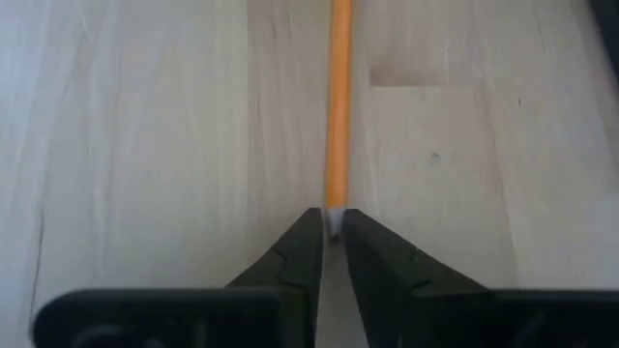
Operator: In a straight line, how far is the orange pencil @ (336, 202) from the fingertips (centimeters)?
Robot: 1.2
